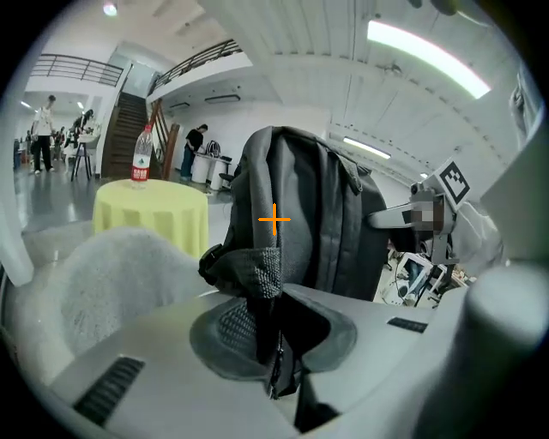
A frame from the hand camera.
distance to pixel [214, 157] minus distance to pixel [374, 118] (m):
1.00
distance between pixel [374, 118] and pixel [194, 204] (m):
3.35
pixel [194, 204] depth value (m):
0.57
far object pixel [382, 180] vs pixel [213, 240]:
pixel [382, 180]
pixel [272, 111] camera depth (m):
2.54
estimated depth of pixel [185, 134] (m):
3.61
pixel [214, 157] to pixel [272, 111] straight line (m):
1.79
